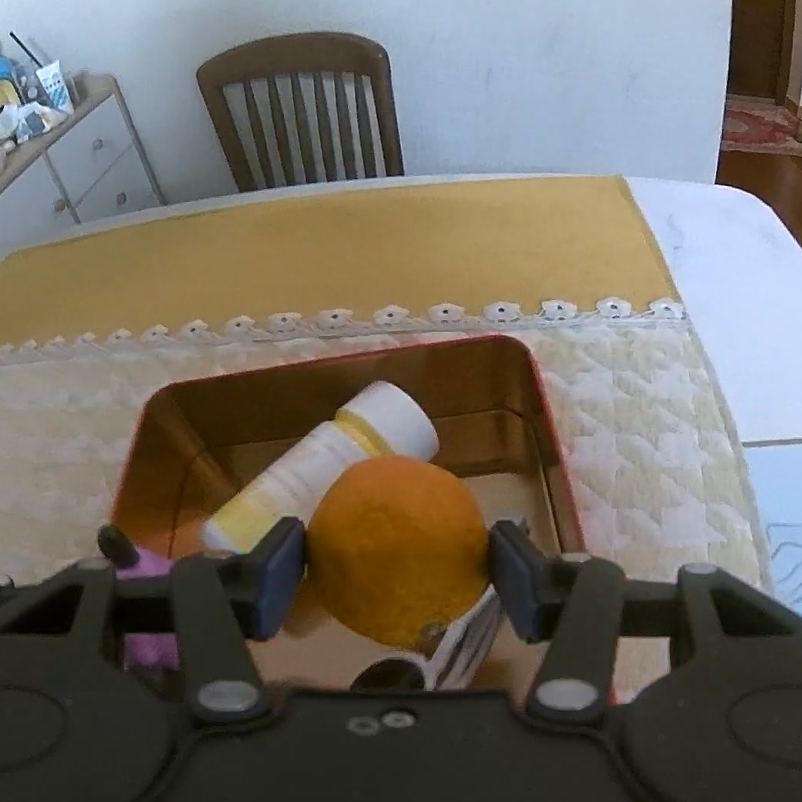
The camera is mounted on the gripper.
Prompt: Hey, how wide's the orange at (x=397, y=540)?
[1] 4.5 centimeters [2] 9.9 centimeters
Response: 1

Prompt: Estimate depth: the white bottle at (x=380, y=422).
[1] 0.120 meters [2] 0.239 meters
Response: 2

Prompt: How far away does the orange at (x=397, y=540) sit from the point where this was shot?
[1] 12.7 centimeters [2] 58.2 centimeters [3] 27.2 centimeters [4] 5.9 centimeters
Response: 1

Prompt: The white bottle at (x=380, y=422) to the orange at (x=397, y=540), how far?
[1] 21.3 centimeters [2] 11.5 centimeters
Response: 2

